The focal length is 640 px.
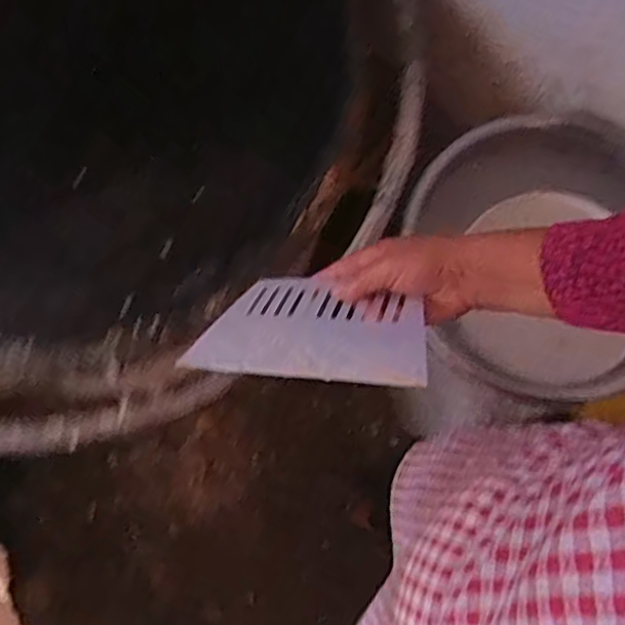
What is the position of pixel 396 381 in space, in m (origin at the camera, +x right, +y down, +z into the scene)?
(0.056, 0.046, 0.429)

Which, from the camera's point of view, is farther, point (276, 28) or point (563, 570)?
point (276, 28)

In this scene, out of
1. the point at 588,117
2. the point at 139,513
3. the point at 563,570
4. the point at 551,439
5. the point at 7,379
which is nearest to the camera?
the point at 563,570

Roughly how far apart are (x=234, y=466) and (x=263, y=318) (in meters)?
0.803

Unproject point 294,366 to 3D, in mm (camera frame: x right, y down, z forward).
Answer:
(-13, 39, 454)

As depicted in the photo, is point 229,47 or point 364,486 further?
point 364,486

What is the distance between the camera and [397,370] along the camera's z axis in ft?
1.424

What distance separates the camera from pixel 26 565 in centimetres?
112.6

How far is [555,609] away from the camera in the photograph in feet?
0.848

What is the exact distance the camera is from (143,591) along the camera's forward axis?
117.5cm

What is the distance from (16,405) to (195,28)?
0.449 metres

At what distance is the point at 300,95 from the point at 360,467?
74.1cm

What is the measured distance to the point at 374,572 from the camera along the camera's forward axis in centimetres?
121.8

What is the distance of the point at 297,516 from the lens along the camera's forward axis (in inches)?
48.93

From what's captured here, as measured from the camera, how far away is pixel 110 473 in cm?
122.0

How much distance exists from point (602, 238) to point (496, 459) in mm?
183

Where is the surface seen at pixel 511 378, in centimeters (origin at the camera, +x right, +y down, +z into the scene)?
(19.3, 6.4, 62.2)

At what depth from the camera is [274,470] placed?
4.088 ft

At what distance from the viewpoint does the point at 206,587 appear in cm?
120.1

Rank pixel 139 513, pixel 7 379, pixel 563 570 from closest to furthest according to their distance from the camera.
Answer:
pixel 563 570
pixel 7 379
pixel 139 513

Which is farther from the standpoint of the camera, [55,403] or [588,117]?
[588,117]

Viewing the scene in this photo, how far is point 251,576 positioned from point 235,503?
0.140 m

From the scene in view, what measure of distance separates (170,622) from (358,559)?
36.7 centimetres
